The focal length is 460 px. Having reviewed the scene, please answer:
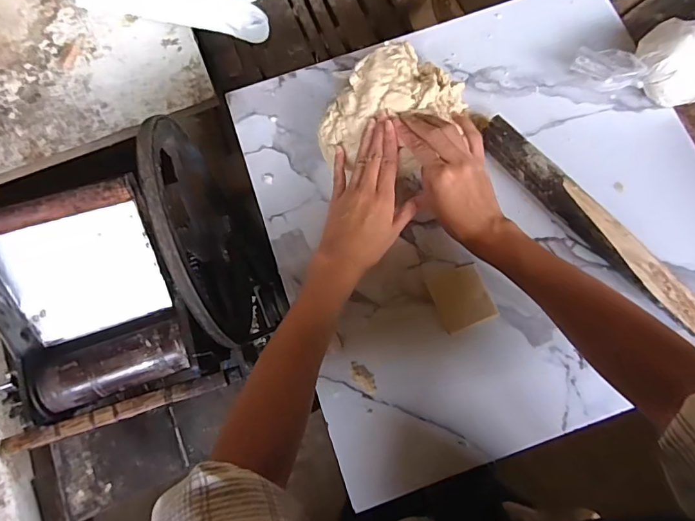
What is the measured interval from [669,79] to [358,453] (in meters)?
0.516

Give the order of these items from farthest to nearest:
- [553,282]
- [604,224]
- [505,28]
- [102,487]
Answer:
[102,487]
[505,28]
[604,224]
[553,282]

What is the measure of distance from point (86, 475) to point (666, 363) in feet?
2.447

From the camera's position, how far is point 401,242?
510 mm

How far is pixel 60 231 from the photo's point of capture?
793 millimetres

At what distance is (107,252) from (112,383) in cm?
42.9

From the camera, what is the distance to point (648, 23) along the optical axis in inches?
21.70

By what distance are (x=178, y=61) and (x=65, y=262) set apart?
1.313ft

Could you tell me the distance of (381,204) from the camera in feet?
1.479

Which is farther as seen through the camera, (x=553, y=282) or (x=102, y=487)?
(x=102, y=487)

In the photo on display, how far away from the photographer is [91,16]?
878mm

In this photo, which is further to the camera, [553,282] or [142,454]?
[142,454]

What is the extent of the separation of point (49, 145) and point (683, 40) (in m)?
0.927

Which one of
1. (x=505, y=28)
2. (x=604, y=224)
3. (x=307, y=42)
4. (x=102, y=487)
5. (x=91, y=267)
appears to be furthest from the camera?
(x=307, y=42)

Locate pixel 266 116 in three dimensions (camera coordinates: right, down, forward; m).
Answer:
(-0.097, -0.174, 0.562)

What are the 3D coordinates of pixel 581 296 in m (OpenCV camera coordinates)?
(0.197, 0.031, 0.372)

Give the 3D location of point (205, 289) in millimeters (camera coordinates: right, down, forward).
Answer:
(-150, 31, 502)

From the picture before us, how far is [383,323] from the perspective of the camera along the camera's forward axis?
0.488m

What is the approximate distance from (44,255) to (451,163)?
702 mm

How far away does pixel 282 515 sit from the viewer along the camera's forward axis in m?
0.290

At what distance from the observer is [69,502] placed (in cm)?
67.7

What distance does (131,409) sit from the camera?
1.594ft

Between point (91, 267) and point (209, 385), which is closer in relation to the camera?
point (209, 385)
